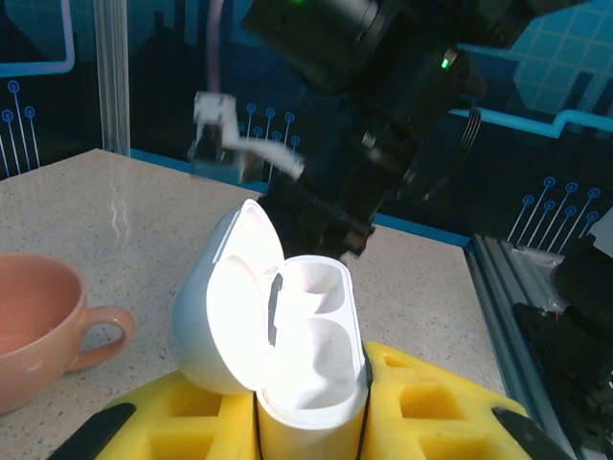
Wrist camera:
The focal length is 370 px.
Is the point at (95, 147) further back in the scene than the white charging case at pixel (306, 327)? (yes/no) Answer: Yes.
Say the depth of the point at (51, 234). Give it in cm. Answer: 45.3
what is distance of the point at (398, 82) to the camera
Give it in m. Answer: 0.198
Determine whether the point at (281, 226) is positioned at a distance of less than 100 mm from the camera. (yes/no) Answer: No.
